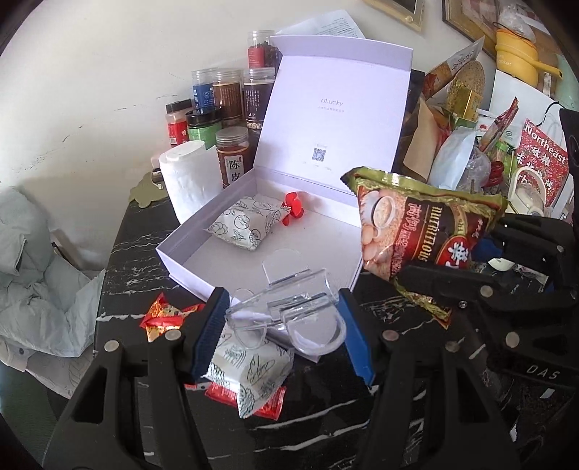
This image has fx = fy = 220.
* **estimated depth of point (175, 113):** 0.38 m
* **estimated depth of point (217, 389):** 0.18 m
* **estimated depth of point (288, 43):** 0.27 m
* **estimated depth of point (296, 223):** 0.35 m
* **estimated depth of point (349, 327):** 0.09 m
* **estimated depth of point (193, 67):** 0.37 m
